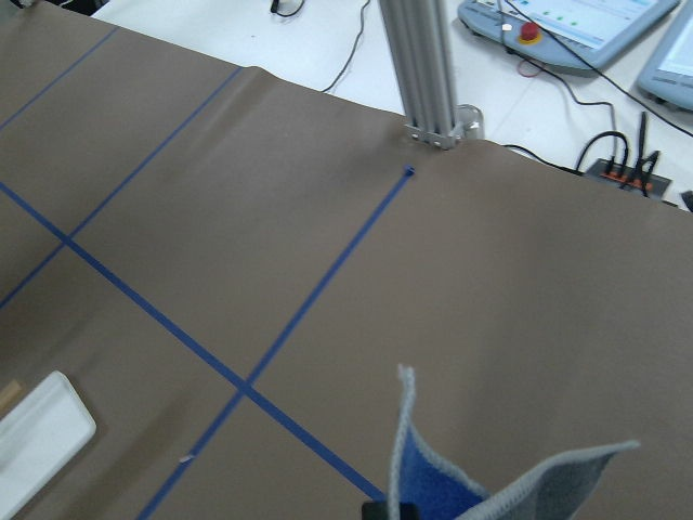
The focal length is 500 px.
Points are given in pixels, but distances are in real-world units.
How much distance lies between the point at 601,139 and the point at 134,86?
791mm

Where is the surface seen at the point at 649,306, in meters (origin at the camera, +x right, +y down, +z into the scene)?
(0.281, 0.044, 0.466)

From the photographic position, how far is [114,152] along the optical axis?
2.710ft

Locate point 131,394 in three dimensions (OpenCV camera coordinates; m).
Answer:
(-0.245, 0.155, 0.567)

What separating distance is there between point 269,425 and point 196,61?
68.9 cm

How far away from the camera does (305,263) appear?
1.967 ft

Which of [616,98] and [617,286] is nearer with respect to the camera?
[617,286]

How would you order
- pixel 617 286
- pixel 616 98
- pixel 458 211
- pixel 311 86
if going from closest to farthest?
pixel 617 286 < pixel 458 211 < pixel 616 98 < pixel 311 86

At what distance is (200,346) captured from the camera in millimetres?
577

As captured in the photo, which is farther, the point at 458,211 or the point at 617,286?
the point at 458,211

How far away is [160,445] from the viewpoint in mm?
524

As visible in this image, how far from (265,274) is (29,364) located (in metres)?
0.325

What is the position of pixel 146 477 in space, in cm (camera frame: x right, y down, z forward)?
(-20.5, 22.3, 50.9)

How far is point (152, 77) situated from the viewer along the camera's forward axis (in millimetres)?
918

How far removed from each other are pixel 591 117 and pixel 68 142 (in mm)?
859

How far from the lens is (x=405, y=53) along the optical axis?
539mm

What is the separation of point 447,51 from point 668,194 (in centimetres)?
33.2

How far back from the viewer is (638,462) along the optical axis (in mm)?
403

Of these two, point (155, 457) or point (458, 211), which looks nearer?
point (155, 457)

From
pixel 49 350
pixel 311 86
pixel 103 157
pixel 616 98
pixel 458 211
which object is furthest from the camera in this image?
pixel 311 86

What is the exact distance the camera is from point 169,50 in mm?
954

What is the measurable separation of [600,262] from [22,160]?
0.934 meters

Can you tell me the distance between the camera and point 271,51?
41.10 inches
